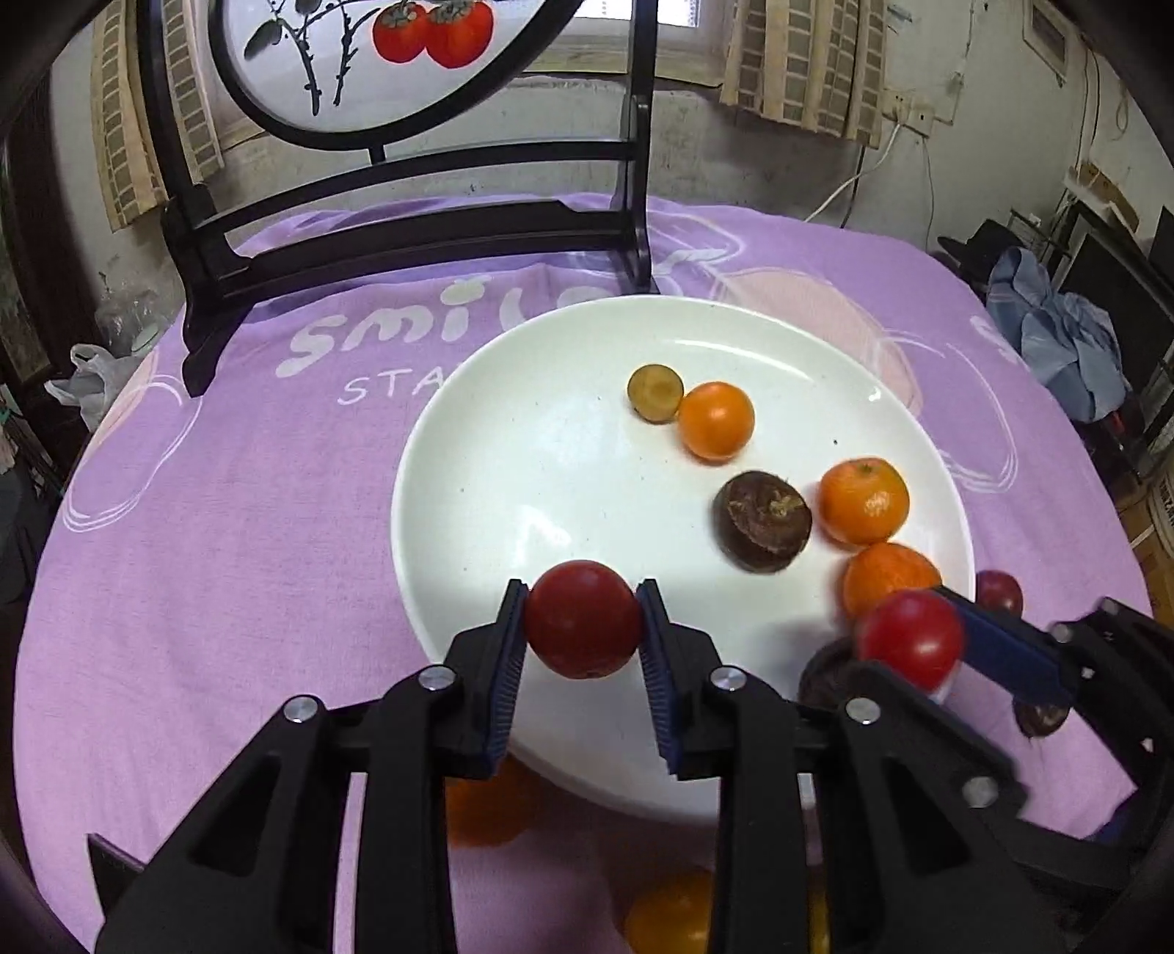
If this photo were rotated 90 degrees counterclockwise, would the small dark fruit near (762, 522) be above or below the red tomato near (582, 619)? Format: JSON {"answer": "above"}
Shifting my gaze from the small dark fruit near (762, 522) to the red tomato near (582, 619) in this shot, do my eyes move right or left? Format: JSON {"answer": "left"}
